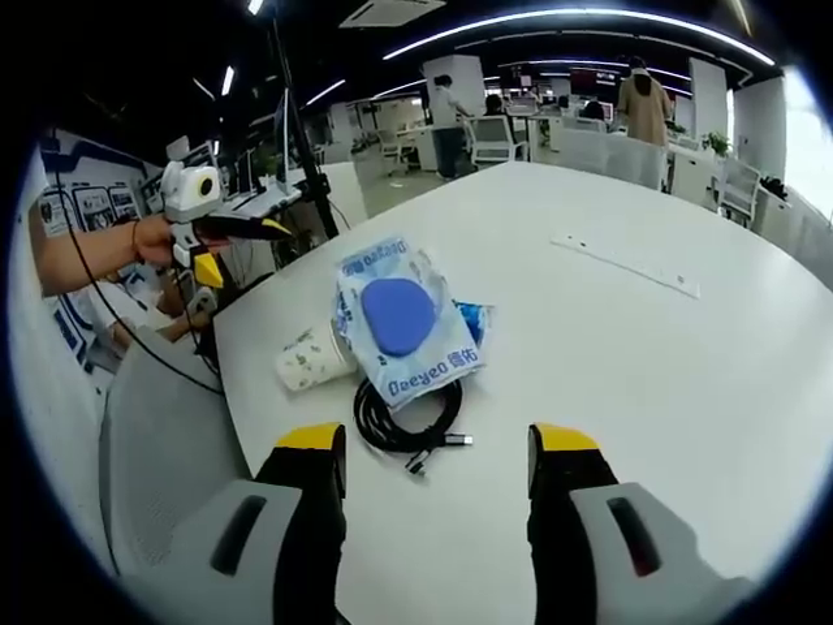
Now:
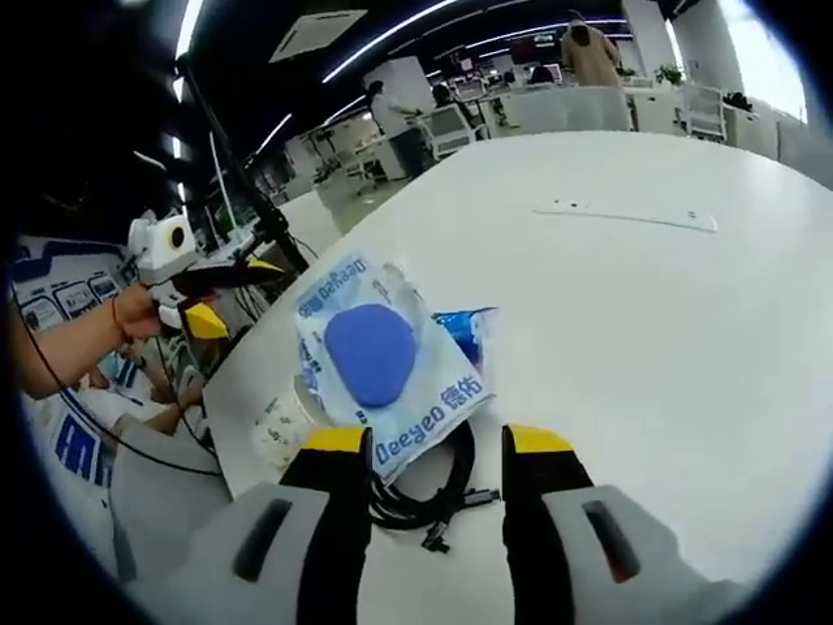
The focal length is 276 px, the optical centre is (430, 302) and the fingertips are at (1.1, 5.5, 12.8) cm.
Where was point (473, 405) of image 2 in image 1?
[469, 368]
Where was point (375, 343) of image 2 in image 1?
[403, 308]
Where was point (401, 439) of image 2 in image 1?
[411, 380]
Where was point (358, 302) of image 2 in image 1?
[394, 275]
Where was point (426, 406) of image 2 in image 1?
[434, 361]
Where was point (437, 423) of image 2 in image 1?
[441, 374]
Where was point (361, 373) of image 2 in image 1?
[387, 328]
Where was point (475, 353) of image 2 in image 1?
[478, 334]
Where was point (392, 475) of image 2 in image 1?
[399, 405]
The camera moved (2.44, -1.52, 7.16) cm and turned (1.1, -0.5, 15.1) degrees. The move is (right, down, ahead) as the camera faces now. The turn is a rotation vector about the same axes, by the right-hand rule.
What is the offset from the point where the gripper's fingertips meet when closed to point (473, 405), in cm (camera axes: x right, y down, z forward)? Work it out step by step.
In image 1: (469, 368)
Lens distortion: too large to triangulate
Estimated depth: about 17.4 cm
Right of the camera: about 2.8 cm
Down from the camera: about 6.9 cm
From the fingertips = (right, down, depth) - fingertips = (2.8, 6.9, 17.4) - (1.1, 5.5, 12.8) = (1.7, 1.4, 4.6) cm
If I closed now, would that point be between the fingertips? no
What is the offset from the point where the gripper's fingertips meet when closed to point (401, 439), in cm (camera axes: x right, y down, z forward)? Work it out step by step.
In image 1: (411, 380)
Lens distortion: too large to triangulate
Estimated depth: about 17.0 cm
Right of the camera: about -2.0 cm
Down from the camera: about 9.3 cm
From the fingertips = (right, down, depth) - fingertips = (-2.0, 9.3, 17.0) - (1.1, 5.5, 12.8) = (-3.1, 3.8, 4.2) cm
If I closed now, would that point be between the fingertips? no
